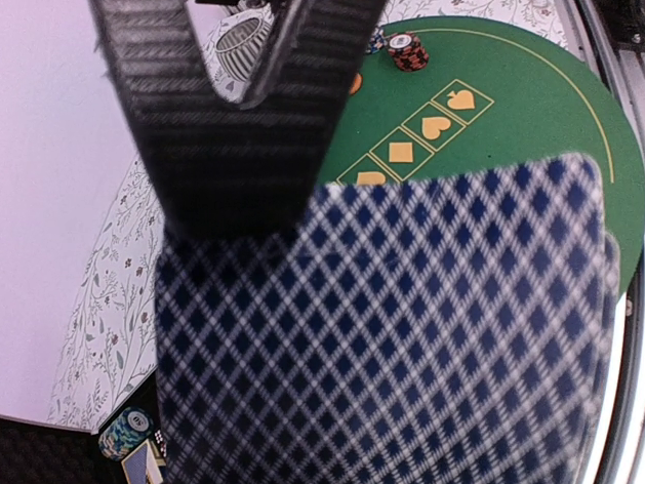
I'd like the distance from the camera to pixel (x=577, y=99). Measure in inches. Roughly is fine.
About 10 inches from the camera.
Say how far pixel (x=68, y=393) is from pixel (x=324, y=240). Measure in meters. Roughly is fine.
That's roughly 0.63 meters.
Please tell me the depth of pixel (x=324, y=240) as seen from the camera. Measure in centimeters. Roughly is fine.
5 centimeters.
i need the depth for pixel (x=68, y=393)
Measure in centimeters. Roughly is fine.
Roughly 44 centimeters.
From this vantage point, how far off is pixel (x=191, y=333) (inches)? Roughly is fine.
2 inches from the camera.
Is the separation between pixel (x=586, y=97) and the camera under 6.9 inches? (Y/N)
N
